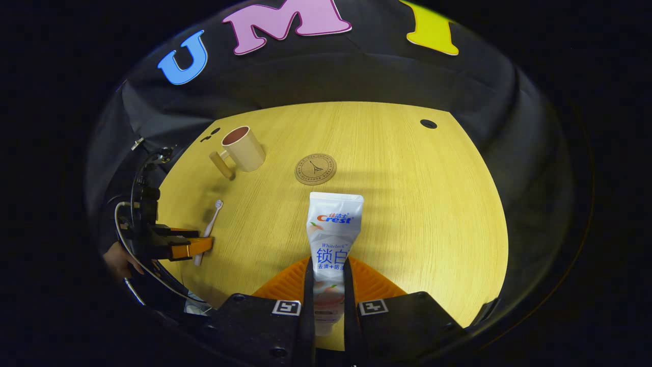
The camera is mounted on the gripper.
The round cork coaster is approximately 9.1 cm in width.
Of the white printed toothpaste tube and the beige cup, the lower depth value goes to the white printed toothpaste tube.
